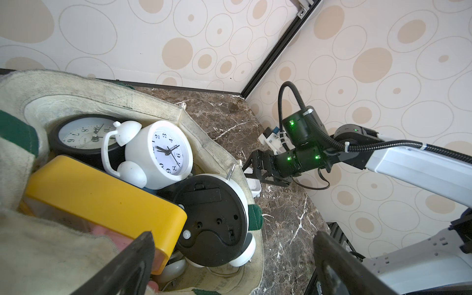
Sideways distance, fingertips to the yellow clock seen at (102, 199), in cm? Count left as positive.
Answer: +12
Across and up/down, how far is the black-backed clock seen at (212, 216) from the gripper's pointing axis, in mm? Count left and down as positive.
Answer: (+30, +91)
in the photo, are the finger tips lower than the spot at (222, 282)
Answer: no
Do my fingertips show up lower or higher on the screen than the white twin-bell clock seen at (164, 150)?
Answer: lower
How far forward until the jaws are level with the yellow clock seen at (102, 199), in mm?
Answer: 51
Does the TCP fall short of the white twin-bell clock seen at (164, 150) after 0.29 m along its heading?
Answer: no
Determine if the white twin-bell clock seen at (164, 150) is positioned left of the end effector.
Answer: yes
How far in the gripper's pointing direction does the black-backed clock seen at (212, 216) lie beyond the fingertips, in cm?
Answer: 10
